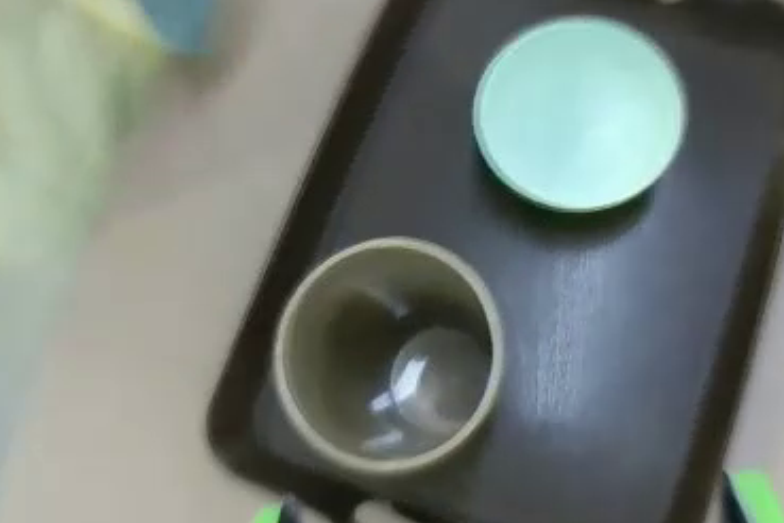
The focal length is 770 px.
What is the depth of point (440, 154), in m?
0.478
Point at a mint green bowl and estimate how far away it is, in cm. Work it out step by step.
Pixel: (581, 103)
Edges: (474, 114), (685, 114)
Span in pixels = 685 - 474 = 211 px
True span ~ 11.8 cm
Distance from the camera = focal length * true span / span in pixels = 770 * 11.8 / 211 = 43.1 cm
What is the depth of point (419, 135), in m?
0.483
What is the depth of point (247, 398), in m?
0.441
